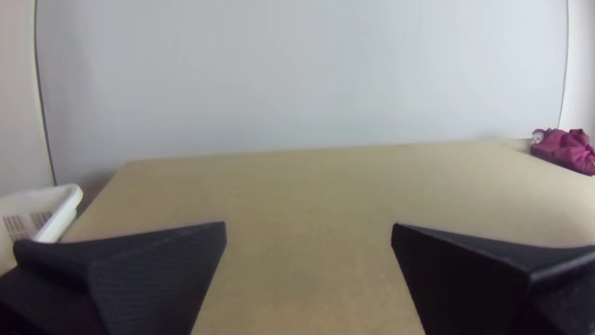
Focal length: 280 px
**Question:** Compared to the spot at 463,229, how much farther from the lens is the spot at 70,86? Answer in a sentence.
**Answer:** The spot at 70,86 is more remote from the camera than the spot at 463,229 by 0.252 m.

**Question:** Compared to the spot at 324,318, how much farther from the lens is the spot at 504,179? Answer in a sentence.
**Answer:** The spot at 504,179 is more remote from the camera than the spot at 324,318 by 0.201 m.

**Question:** Compared to the spot at 424,197, how much farther from the lens is the spot at 352,165? Answer in a sentence.
**Answer:** The spot at 352,165 is more remote from the camera than the spot at 424,197 by 0.099 m.

**Question:** I want to know how far the spot at 104,199 is from the camera. Tell me briefly.
**Answer:** The depth of the spot at 104,199 is 0.348 m.

